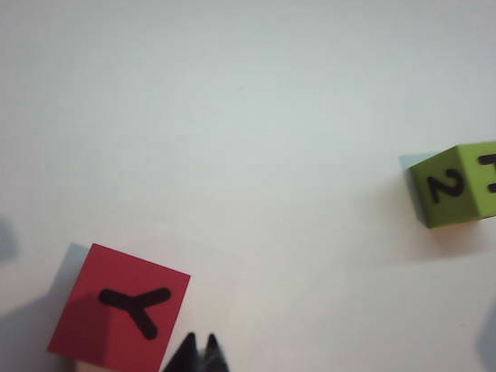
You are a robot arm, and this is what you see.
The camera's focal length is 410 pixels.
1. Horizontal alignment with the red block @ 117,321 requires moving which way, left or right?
Left.
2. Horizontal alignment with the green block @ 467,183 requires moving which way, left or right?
Right.
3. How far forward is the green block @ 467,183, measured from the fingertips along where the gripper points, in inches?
6.9 inches.
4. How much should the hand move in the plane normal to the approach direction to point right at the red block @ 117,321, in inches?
Left by 1.9 inches, down by 2.6 inches.
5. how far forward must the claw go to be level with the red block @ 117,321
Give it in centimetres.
7.0 centimetres.
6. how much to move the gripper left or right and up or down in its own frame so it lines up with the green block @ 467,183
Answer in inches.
Right by 6.2 inches, down by 2.0 inches.
